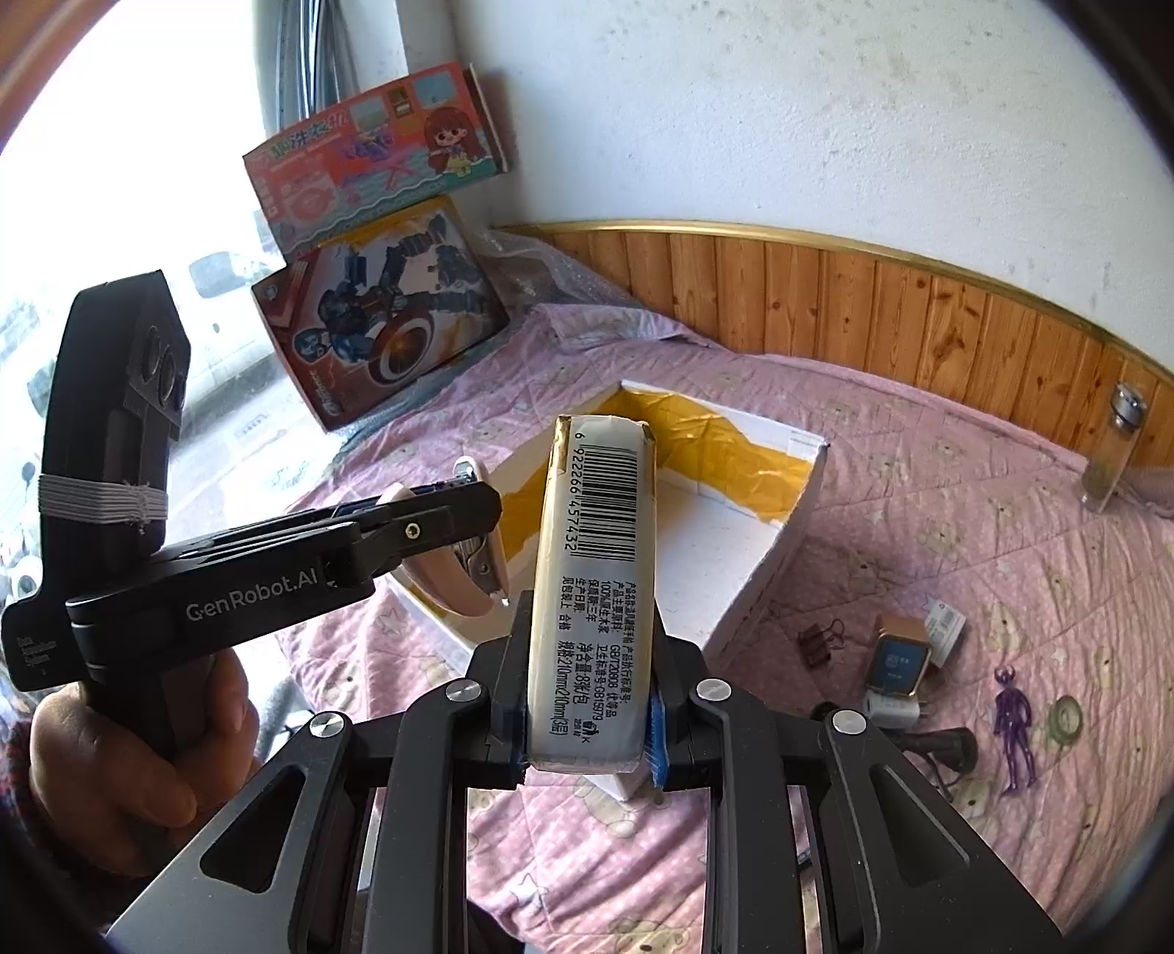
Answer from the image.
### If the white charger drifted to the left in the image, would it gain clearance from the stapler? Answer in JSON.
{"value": "no"}

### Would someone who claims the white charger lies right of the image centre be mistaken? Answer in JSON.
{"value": "no"}

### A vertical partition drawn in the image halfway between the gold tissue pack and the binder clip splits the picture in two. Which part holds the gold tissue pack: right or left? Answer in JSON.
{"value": "left"}

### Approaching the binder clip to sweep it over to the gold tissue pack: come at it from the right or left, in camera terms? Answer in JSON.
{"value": "right"}

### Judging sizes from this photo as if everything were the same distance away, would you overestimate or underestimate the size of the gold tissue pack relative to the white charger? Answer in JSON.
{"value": "overestimate"}

